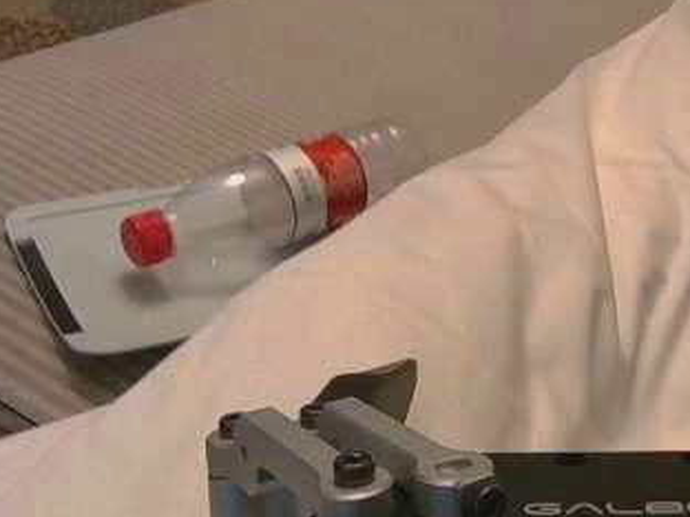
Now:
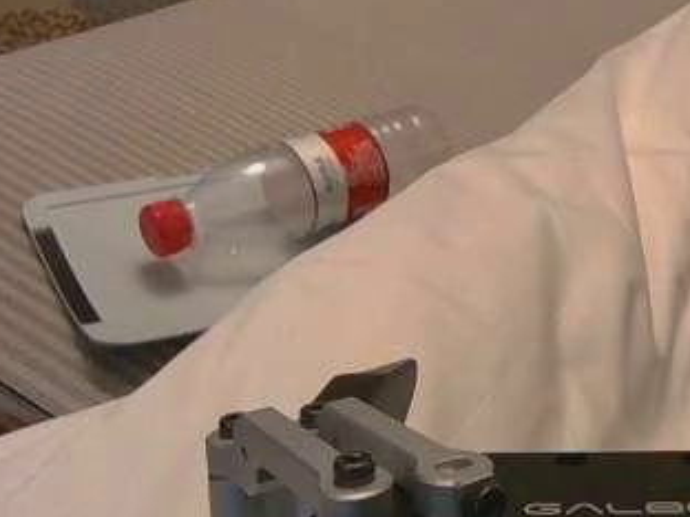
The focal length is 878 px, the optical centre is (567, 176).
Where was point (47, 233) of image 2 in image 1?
[29, 244]
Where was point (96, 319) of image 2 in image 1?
[77, 329]
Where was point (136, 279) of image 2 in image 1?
[117, 289]
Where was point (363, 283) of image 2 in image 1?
[338, 294]
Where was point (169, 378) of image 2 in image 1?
[151, 387]
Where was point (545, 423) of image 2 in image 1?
[512, 427]
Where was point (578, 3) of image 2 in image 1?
[556, 12]
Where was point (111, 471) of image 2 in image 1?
[96, 476]
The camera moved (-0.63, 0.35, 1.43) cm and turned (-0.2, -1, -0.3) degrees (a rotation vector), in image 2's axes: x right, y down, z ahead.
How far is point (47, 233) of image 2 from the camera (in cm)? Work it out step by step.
Same point in image 1: (29, 244)
Lens distortion: small
Without the rotation = (29, 244) rotated by (0.2, 1, 0.3) degrees = (50, 237)
Disparity in y = 237 - 233 = 4 px, too small to triangulate
Estimated depth ≈ 51.0 cm
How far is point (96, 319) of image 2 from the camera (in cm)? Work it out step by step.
Same point in image 1: (77, 329)
Lens distortion: small
Without the rotation = (77, 329) rotated by (0.2, 1, 0.3) degrees = (96, 322)
Disparity in y = 322 - 319 = 3 px, too small to triangulate
Estimated depth ≈ 46.9 cm
